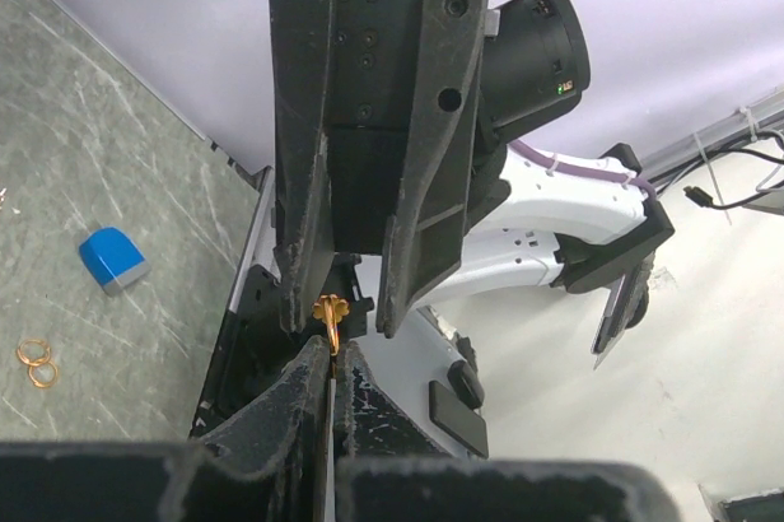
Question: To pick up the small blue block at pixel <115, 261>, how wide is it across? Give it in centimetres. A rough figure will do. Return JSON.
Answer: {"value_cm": 4}

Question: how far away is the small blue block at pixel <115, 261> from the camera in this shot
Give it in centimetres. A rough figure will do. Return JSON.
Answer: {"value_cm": 47}

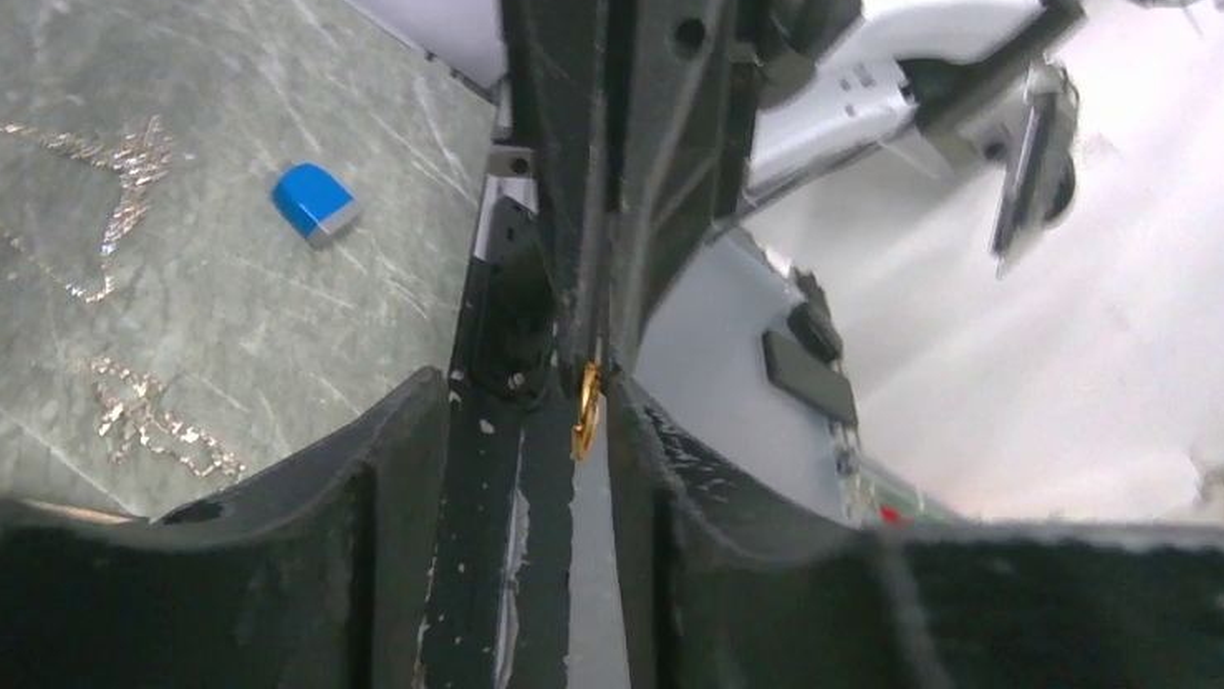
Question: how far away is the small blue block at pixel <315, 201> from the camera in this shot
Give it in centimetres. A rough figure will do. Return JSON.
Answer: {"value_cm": 48}

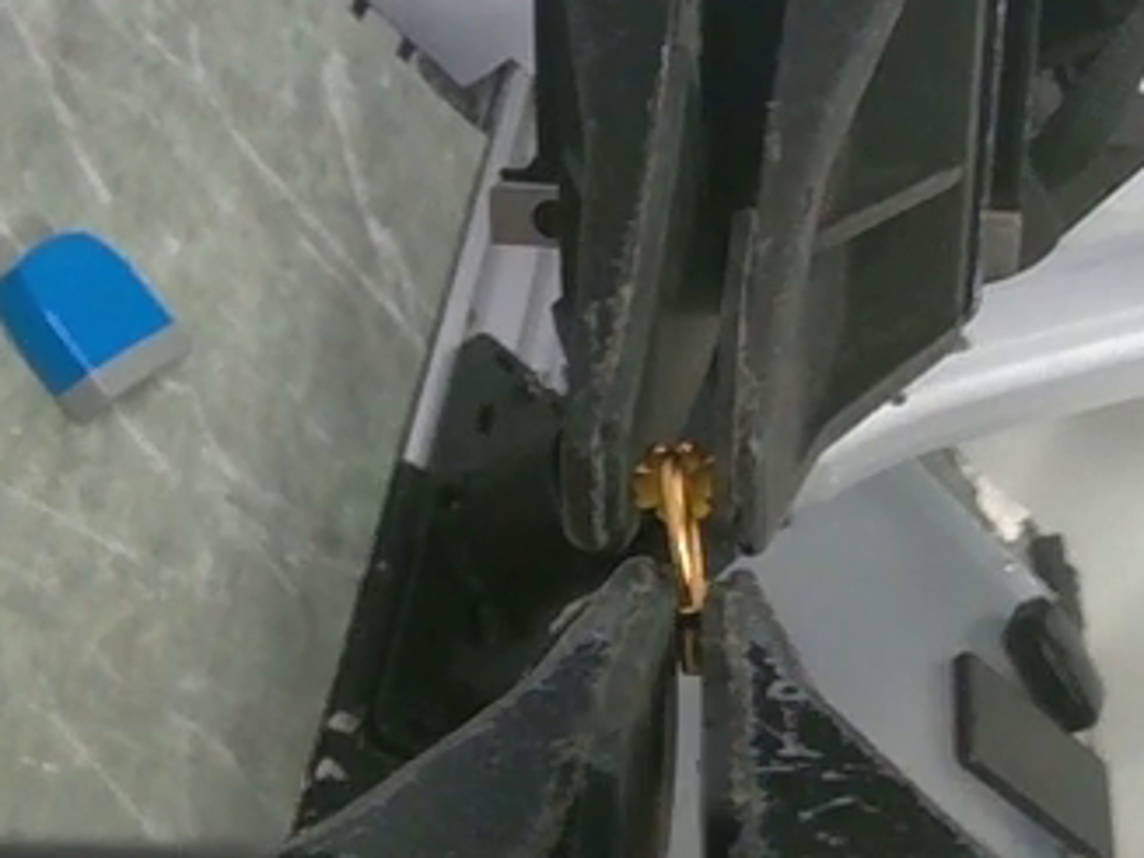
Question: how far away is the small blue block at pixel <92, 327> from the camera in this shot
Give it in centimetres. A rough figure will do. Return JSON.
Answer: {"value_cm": 47}

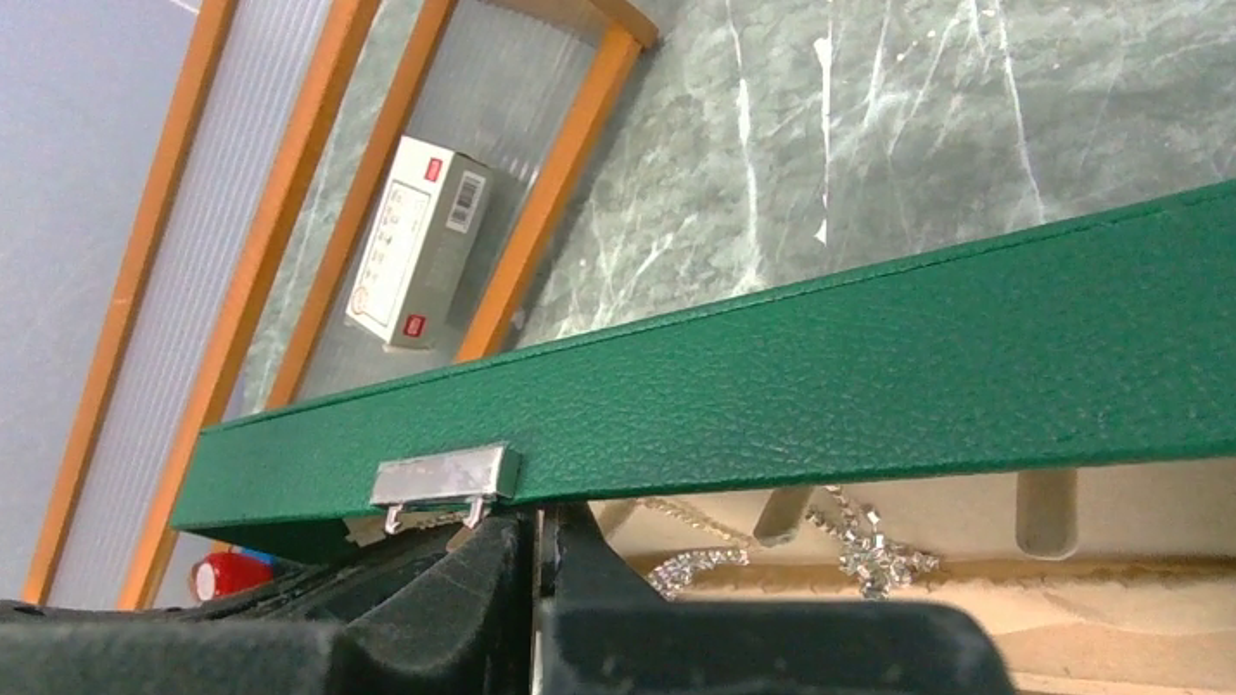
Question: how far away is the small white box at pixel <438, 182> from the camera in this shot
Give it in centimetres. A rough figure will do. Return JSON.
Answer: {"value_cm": 41}

